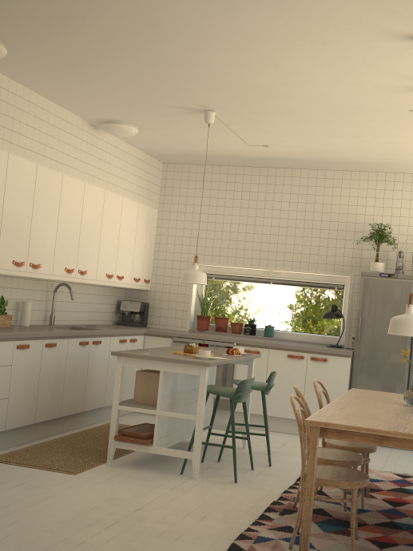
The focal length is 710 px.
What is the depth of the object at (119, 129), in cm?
675.3
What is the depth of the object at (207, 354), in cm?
572.9
